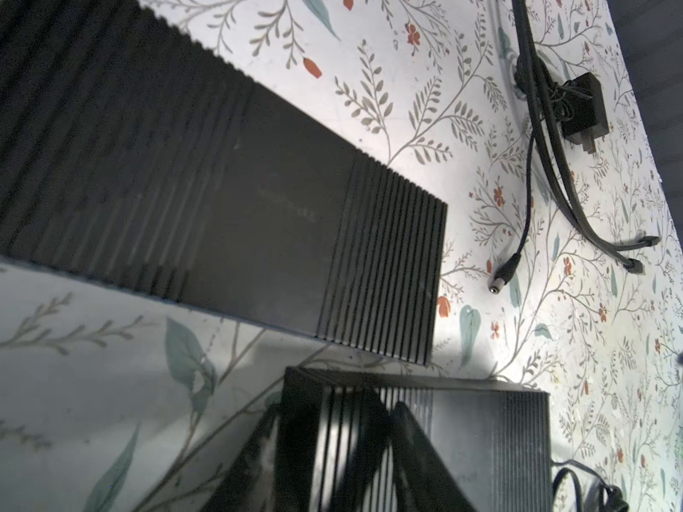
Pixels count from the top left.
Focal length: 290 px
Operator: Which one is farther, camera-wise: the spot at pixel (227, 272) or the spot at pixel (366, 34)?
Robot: The spot at pixel (366, 34) is the farther one.
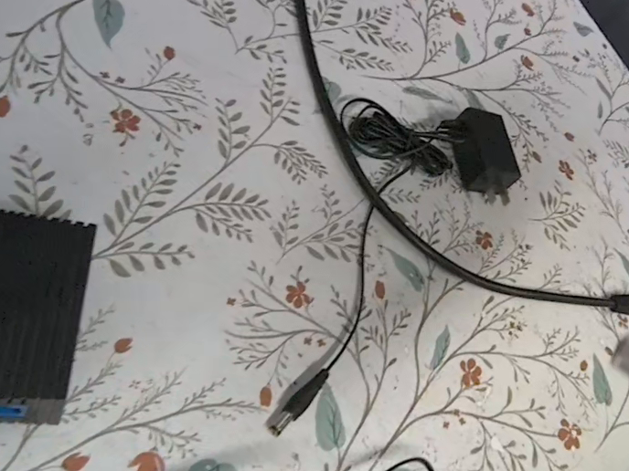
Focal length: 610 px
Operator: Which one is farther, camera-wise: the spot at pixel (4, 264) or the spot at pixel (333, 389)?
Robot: The spot at pixel (333, 389) is the farther one.
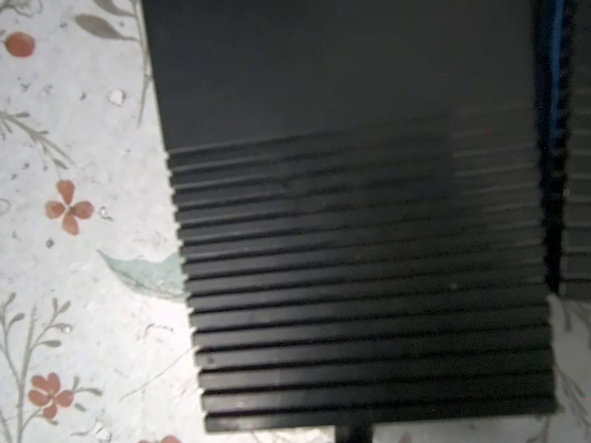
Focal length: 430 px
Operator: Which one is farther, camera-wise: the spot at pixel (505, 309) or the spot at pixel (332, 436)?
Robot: The spot at pixel (332, 436) is the farther one.
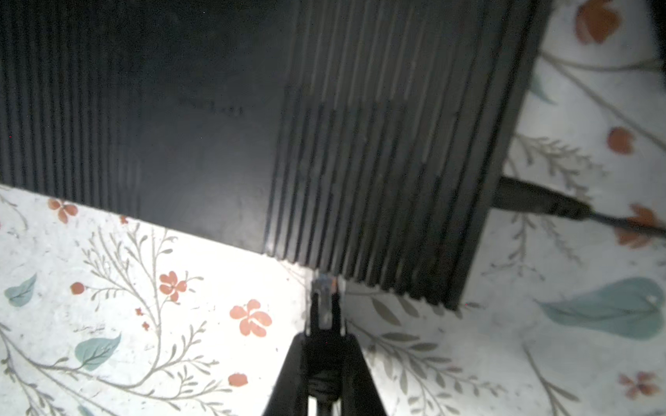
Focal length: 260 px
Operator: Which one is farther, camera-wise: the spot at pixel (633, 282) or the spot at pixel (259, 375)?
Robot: The spot at pixel (259, 375) is the farther one.
